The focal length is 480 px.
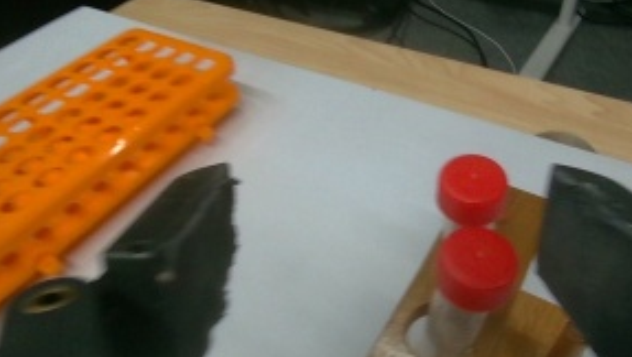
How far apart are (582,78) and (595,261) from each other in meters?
1.492

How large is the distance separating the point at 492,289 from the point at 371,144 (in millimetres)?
239

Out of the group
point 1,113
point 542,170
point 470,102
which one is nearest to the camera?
point 542,170

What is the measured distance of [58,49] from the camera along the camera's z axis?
50.9 centimetres

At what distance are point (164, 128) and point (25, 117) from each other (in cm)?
10.1

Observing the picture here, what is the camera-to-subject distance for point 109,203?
31.5 cm

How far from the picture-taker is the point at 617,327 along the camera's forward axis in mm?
73

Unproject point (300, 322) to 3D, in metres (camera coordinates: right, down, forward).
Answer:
(-0.008, 0.078, 0.259)

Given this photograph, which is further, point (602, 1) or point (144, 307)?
point (602, 1)

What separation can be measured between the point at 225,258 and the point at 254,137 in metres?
0.287

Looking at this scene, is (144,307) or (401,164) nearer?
(144,307)

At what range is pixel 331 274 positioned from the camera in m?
0.278

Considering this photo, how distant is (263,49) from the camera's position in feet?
1.638

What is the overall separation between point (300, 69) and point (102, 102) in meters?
0.167

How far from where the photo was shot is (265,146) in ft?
1.189

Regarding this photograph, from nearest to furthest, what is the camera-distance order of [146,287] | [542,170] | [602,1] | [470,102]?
[146,287], [542,170], [470,102], [602,1]

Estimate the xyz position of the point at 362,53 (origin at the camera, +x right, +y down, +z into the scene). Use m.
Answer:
(0.046, -0.124, 0.472)

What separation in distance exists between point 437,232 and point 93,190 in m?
0.221

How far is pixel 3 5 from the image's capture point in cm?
103.6

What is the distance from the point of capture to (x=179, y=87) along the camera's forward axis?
13.64 inches

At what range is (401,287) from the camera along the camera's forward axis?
26.6cm

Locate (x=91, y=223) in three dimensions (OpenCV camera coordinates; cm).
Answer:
(-14.2, 2.9, 31.1)

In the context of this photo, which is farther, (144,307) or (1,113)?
(1,113)
